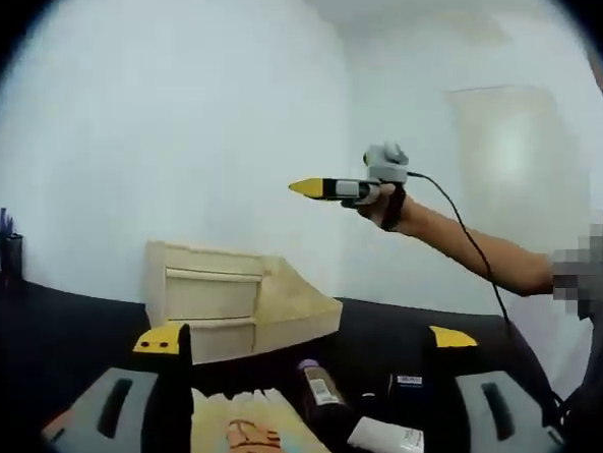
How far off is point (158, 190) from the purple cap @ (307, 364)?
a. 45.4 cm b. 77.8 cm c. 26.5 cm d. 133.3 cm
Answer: a
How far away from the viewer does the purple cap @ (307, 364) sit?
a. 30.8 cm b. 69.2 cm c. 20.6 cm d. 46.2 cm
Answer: c
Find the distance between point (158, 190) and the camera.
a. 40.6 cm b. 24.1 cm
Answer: a
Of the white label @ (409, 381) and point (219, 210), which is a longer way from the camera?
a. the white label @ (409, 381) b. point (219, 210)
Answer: b
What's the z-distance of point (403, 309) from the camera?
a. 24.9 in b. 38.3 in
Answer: a
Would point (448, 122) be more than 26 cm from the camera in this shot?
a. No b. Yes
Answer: b
